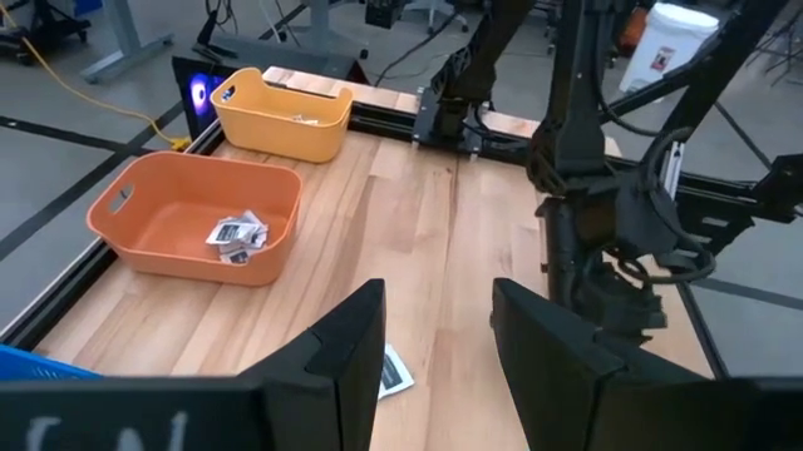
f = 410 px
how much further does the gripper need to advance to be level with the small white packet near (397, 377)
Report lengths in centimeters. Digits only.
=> 24.4
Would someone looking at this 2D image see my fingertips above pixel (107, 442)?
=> yes
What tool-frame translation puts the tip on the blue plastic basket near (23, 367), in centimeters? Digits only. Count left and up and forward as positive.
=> [32.8, -16.8, 17.8]
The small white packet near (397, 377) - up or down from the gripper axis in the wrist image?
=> down
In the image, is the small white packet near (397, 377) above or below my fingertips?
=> below
